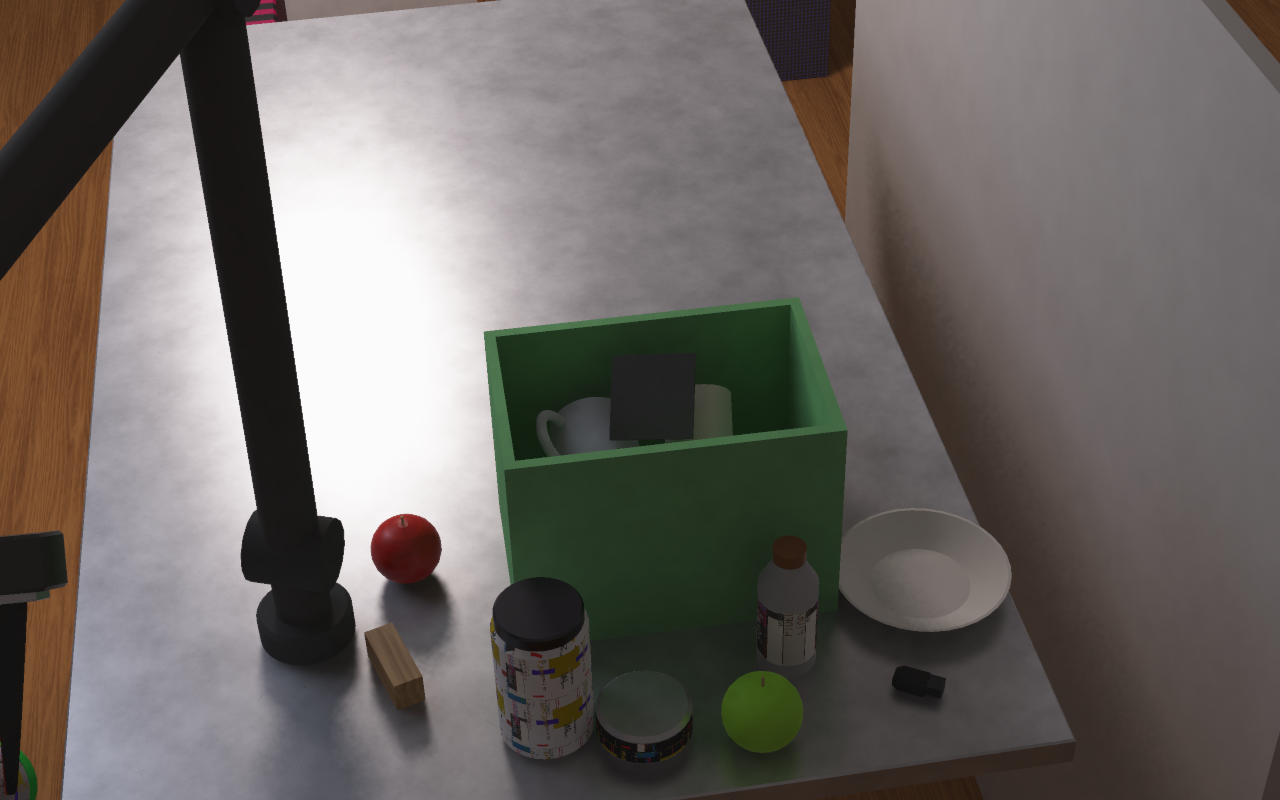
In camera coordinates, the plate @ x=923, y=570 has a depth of 6 feet.
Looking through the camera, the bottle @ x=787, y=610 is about 6 feet away.
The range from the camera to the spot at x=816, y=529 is 6 feet.
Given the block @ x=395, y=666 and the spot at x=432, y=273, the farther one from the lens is the spot at x=432, y=273.
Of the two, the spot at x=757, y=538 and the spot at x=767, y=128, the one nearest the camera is the spot at x=757, y=538.
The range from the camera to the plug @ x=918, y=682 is 6 feet.
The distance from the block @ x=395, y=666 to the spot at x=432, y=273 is 2 feet.
